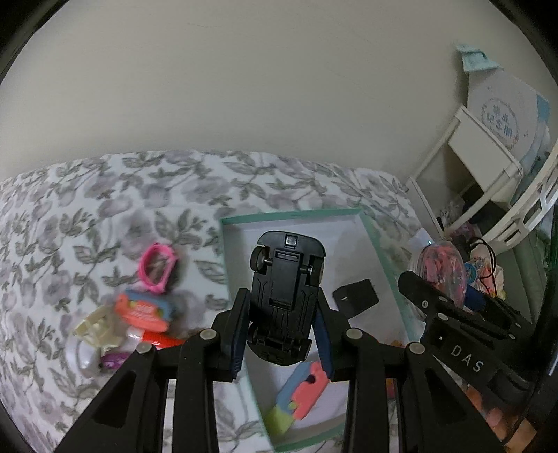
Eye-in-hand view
The width across the black toy car works out to 1.3 inches.
